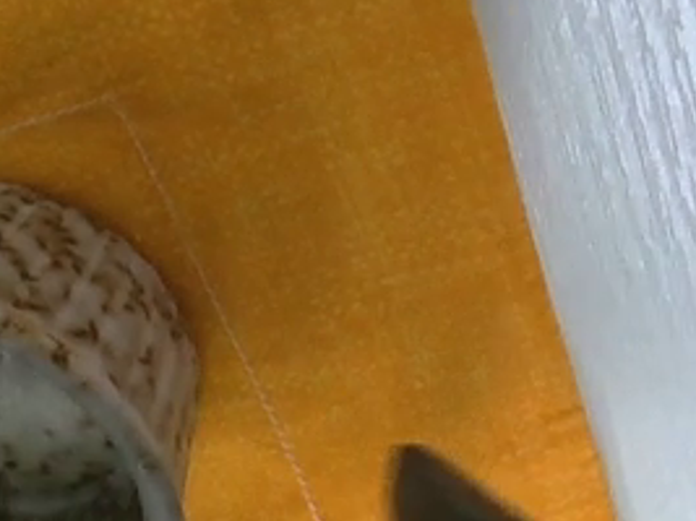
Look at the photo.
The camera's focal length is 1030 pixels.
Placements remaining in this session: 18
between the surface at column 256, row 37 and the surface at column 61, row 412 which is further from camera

The surface at column 61, row 412.

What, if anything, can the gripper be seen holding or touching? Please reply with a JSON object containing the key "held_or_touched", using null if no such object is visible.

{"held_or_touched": null}

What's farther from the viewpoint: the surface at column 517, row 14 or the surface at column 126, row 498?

The surface at column 126, row 498.

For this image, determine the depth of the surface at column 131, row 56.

Around 5.2 inches.

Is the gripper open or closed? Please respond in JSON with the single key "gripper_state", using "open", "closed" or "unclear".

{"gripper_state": "unclear"}

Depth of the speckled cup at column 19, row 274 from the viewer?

Around 4.8 inches.

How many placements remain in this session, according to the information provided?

18 placements

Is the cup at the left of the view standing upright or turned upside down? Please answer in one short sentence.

The cup is standing upright, with its opening facing upwards.

